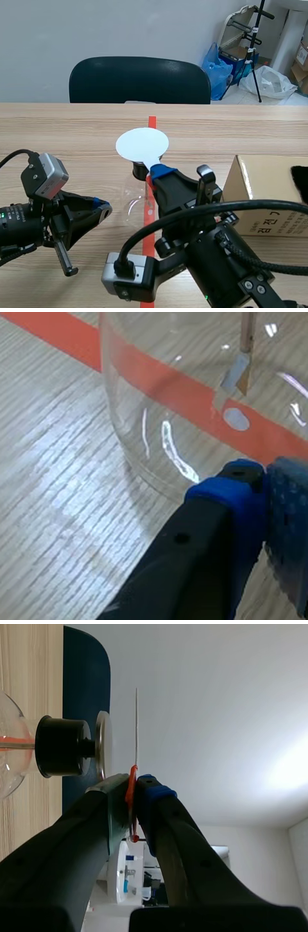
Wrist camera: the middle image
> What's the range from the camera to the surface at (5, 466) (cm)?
20.5 cm
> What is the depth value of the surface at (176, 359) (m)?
0.138 m
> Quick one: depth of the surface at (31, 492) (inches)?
7.8 in
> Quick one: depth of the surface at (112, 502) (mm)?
195 mm
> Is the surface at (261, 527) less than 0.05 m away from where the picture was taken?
no
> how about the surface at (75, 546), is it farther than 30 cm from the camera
no
